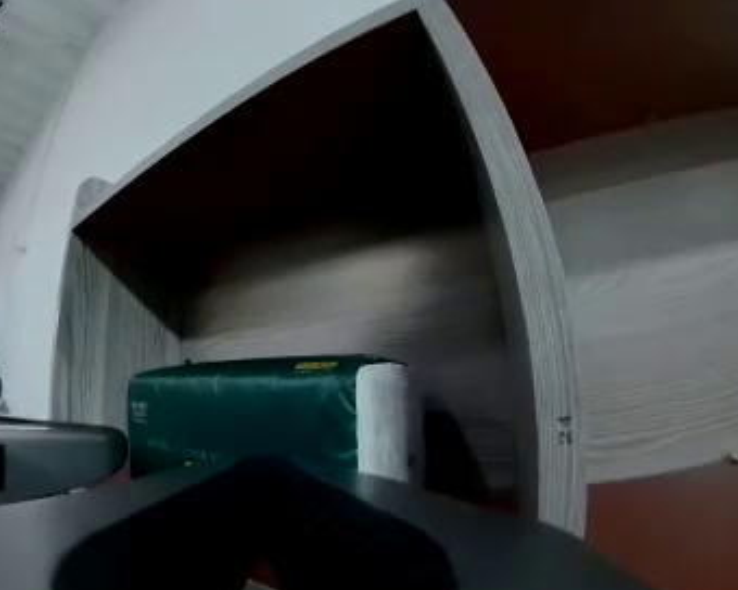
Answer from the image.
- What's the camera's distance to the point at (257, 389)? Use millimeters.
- 127 mm.
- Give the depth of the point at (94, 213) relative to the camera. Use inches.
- 7.6 in.
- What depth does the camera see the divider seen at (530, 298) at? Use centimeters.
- 8.0 cm.
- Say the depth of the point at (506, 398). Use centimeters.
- 19.6 cm.
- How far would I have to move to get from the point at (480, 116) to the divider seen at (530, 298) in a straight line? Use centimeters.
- 5.4 cm.
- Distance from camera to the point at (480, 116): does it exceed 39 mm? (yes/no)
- Yes.
